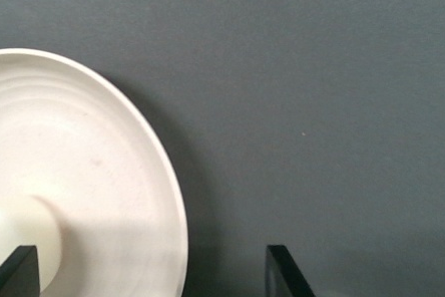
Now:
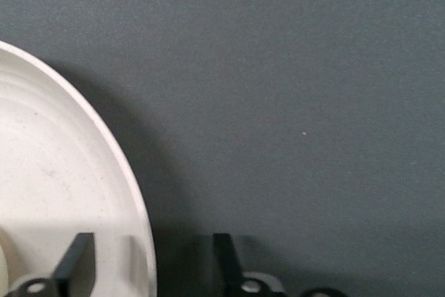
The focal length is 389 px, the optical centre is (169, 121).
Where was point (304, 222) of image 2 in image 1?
[302, 204]
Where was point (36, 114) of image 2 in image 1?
[87, 115]
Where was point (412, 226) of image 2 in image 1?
[386, 208]
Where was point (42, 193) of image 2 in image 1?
[90, 179]
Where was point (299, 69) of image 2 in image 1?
[300, 84]
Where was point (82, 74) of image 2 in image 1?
[124, 83]
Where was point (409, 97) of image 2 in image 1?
[386, 108]
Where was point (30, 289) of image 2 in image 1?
on the gripper
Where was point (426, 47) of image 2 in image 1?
[399, 69]
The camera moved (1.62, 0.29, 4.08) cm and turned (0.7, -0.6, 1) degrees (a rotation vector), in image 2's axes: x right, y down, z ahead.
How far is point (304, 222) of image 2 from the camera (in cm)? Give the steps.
Same point in image 1: (302, 204)
Lens distortion: small
Corrected for the turn = (302, 204) rotated by (-0.7, 0.6, -1) degrees = (308, 207)
Shift in y = 207 − 222 = -15 px
Pixels from centre = 207 − 121 = 86 px
Depth = (focal length × move down − pixels from centre × move ahead) ÷ shift = (389 × 0.29 − 86 × 4.08) ÷ (-15) = (112.81 − 350.88) ÷ (-15) = -238.07 ÷ (-15) = 15.9 cm
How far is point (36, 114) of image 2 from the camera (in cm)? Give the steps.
Same point in image 1: (87, 115)
Lens distortion: small
Corrected for the turn = (87, 115) rotated by (-0.7, 0.6, -1) degrees = (91, 121)
Shift in x = 91 − 36 = 55 px
Pixels from centre = 91 − 169 = -78 px
Depth = (focal length × move right − pixels from centre × move ahead) ÷ shift = (389 × 1.62 − (-78) × 4.08) ÷ 55 = (630.18 − (-318.24)) ÷ 55 = 948.42 ÷ 55 = 17.2 cm
